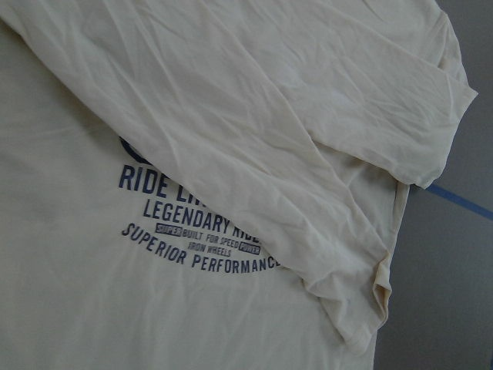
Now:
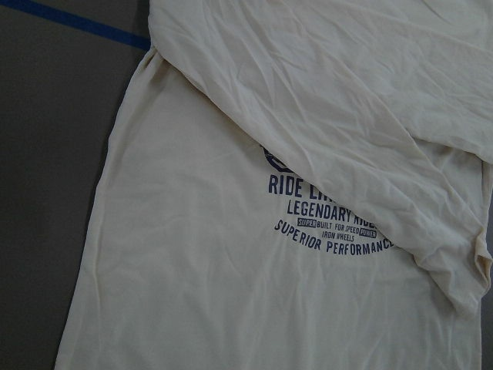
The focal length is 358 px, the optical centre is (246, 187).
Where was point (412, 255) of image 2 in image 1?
[301, 278]
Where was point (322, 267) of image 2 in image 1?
[182, 285]
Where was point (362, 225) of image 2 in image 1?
[243, 238]
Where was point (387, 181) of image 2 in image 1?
[277, 189]
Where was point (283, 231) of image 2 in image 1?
[134, 238]
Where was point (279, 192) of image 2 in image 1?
[133, 188]
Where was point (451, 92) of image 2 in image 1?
[371, 96]
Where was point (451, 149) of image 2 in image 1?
[361, 162]
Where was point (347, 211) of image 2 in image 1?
[225, 221]
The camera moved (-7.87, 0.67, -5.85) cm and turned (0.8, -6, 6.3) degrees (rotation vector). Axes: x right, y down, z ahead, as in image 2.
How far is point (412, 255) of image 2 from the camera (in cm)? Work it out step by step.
Match in image 1: (301, 278)
Lens distortion: small
With the camera's turn undone = (301, 278) rotated by (-0.8, 6, -6.3) degrees = (351, 277)
Disparity in x = 351 - 412 = -61 px
Pixels from centre = 351 - 246 = 105 px
Depth = (focal length · move right - pixels from centre · move ahead) / disparity = (358 · (-7.87) - 105 · (-5.85)) / (-61) = (-2817.46 - (-614.25)) / (-61) = -2203.21 / (-61) = 36.1 cm
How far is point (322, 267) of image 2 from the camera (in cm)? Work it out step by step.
Match in image 1: (182, 285)
Lens distortion: small
With the camera's turn undone = (182, 285) rotated by (-0.8, 6, -6.3) degrees = (231, 294)
Disparity in x = 231 - 322 = -91 px
Pixels from centre = 231 - 246 = -15 px
Depth = (focal length · move right - pixels from centre · move ahead) / disparity = (358 · (-7.87) - (-15) · (-5.85)) / (-91) = (-2817.46 - 87.75) / (-91) = -2905.21 / (-91) = 31.9 cm
